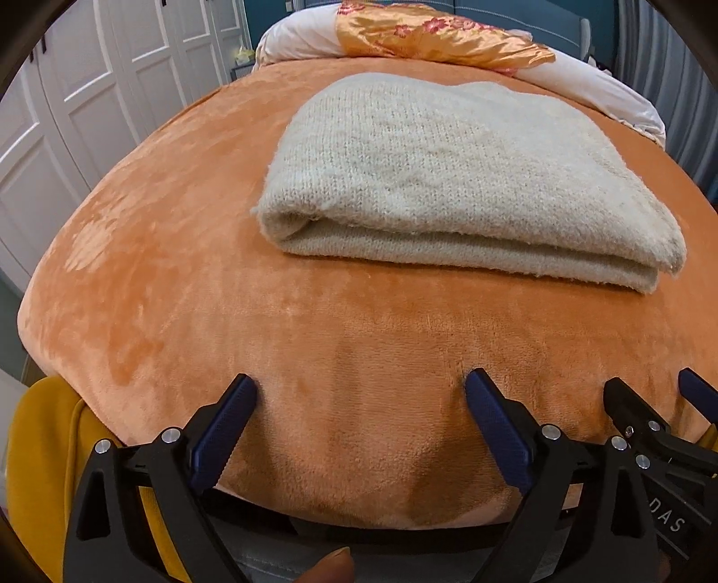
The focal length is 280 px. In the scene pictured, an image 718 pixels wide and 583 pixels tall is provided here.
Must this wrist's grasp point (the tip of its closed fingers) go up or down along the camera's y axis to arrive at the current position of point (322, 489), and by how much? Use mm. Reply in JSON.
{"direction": "down", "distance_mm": 37}

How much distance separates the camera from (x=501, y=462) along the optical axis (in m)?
0.069

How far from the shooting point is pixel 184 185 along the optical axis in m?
0.203

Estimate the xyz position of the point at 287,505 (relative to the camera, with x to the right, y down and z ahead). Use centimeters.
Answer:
(-2.9, 8.2, 8.6)

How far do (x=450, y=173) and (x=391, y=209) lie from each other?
30 millimetres

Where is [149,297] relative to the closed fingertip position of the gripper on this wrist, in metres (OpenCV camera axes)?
(-0.128, -0.037, 0.002)

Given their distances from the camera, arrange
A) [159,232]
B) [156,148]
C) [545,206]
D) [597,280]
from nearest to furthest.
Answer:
[545,206] → [597,280] → [159,232] → [156,148]

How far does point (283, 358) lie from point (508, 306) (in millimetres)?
106

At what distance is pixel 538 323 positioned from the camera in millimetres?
114

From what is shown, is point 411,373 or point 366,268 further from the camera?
point 366,268

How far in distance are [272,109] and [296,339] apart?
0.370m

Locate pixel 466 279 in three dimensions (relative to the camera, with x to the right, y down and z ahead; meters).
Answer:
(0.052, -0.011, 0.129)

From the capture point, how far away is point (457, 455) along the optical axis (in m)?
0.090

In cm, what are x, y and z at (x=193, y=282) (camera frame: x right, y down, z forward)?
(-9.5, -1.1, 13.7)

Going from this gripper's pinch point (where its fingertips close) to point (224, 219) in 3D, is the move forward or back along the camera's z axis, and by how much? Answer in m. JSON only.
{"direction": "forward", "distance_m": 0.035}

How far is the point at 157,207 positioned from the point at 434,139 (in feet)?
0.745

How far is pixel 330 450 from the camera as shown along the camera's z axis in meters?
0.095

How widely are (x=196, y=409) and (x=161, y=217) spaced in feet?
0.537

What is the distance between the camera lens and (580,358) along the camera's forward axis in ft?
0.337

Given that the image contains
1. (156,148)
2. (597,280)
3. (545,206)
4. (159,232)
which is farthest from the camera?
(156,148)

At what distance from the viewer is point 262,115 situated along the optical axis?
30.4 centimetres

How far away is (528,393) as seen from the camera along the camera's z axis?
0.099 meters

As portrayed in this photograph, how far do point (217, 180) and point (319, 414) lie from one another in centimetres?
20.7

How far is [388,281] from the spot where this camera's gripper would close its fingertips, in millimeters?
46

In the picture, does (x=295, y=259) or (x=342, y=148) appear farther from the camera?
(x=295, y=259)

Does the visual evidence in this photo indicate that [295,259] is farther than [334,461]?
Yes

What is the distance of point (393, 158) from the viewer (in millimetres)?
106
